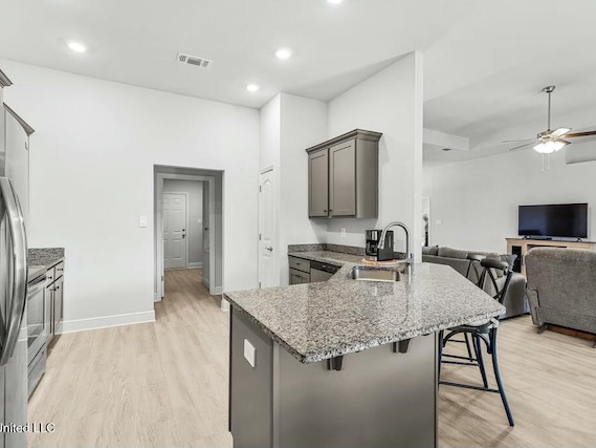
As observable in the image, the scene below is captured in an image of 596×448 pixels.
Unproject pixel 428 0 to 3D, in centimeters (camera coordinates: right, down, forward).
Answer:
(102, -173, 256)

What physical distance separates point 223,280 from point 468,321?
12.6 ft

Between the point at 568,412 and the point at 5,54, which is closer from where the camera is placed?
the point at 568,412

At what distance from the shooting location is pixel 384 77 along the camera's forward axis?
12.0ft

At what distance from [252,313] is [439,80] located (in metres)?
3.86

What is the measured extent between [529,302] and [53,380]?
4857 millimetres

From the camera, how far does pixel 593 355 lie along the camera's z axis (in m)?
3.13

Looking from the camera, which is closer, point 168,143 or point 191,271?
point 168,143

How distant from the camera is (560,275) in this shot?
3.57 meters

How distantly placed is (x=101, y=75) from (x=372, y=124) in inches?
127

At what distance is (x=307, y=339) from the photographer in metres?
1.07

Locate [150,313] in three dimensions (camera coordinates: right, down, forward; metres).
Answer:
(-1.88, 1.13, 4.18)

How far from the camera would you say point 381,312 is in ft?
4.54

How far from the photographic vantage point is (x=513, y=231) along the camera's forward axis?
7.22m

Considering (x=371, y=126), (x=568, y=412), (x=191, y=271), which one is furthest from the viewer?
(x=191, y=271)

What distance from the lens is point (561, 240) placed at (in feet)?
21.0

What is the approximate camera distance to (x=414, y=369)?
1.54 metres

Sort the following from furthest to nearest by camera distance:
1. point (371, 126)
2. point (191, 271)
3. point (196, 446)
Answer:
point (191, 271), point (371, 126), point (196, 446)

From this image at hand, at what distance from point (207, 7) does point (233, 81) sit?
4.46ft

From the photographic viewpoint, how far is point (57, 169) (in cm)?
372

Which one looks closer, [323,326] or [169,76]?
[323,326]

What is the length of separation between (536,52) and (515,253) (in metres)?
4.81

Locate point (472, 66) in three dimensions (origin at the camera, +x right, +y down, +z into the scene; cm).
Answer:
(193, -173, 363)
